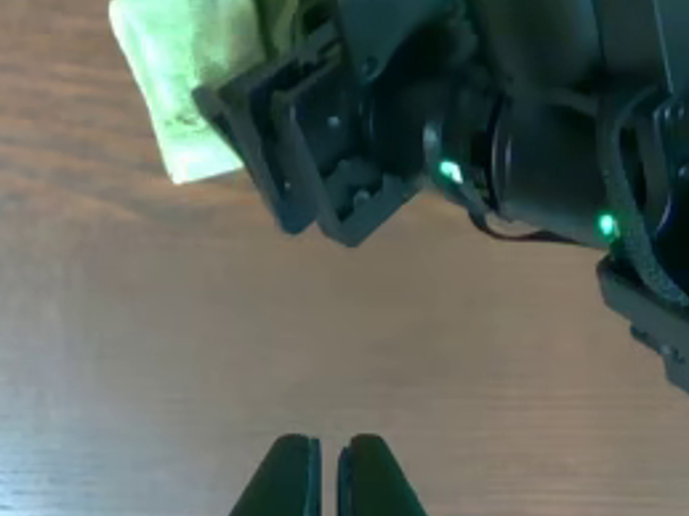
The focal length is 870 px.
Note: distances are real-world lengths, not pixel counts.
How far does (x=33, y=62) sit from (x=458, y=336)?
241mm

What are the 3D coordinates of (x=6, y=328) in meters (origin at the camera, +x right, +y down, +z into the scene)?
(-0.148, 0.030, 0.378)

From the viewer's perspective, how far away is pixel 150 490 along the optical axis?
393 mm

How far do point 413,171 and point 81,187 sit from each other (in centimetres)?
18.8

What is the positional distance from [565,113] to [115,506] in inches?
11.07

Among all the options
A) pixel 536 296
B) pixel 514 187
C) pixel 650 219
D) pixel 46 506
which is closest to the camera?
pixel 650 219

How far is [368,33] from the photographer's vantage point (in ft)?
0.83

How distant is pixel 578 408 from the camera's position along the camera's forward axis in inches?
17.84

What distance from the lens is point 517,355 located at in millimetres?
445

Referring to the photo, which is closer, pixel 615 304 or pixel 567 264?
pixel 615 304

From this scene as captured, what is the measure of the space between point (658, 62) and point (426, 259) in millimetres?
260

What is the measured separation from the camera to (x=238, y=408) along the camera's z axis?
15.94 inches

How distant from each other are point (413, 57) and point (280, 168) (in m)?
0.06

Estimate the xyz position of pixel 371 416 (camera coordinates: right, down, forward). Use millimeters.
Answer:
(12, 75, 422)

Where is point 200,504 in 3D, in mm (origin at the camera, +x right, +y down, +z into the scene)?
(-65, 110, 400)

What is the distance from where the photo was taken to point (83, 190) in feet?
1.27

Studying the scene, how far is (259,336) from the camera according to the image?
0.41 m

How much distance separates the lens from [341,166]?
0.27 m

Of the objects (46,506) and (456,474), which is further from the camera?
(456,474)

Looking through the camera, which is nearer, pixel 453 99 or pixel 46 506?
pixel 453 99

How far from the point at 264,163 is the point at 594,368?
0.25m

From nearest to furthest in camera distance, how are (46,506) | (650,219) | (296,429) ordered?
1. (650,219)
2. (46,506)
3. (296,429)

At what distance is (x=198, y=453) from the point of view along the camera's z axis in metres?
0.40
